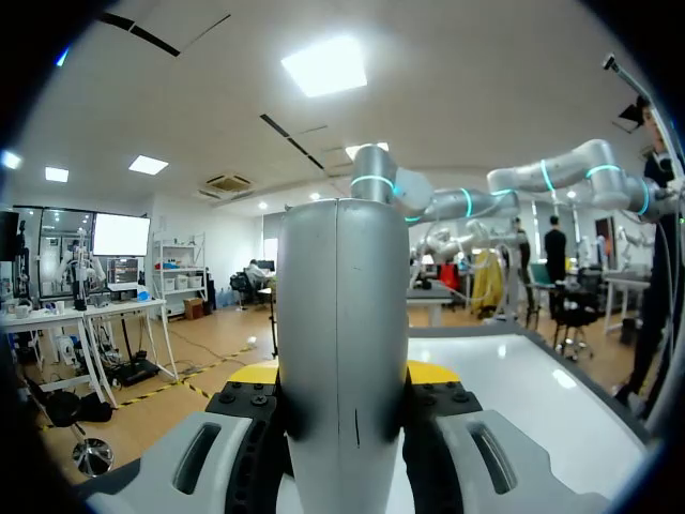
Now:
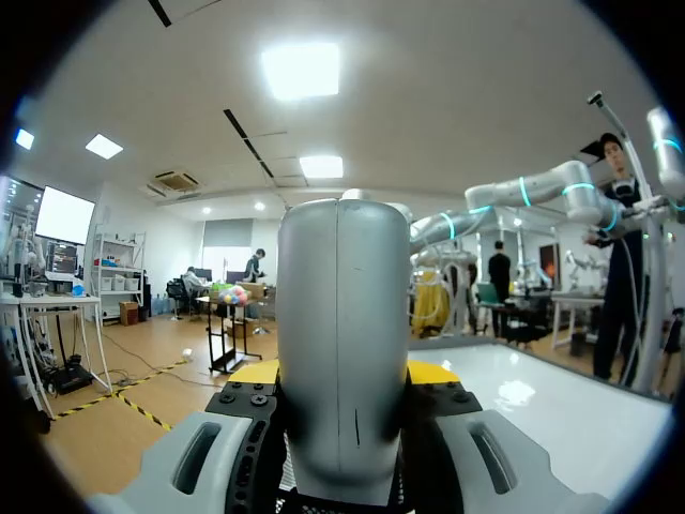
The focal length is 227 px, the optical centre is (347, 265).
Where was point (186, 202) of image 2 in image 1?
[242, 201]
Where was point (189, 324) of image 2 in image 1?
[254, 314]
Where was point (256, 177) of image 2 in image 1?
[306, 170]
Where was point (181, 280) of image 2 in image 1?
[244, 273]
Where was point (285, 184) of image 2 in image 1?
[336, 174]
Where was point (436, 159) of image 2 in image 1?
[479, 135]
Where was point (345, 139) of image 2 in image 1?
[386, 125]
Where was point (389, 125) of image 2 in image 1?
[425, 107]
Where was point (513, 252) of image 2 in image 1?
[568, 227]
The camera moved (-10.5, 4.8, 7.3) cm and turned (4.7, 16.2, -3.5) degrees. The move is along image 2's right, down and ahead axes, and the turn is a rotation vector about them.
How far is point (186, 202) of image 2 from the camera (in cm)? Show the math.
In image 1: (242, 201)
Lens distortion: too large to triangulate
Depth ≈ 384.1 cm
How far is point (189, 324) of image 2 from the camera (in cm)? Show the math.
In image 1: (254, 314)
Lens distortion: too large to triangulate
Depth ≈ 341.8 cm
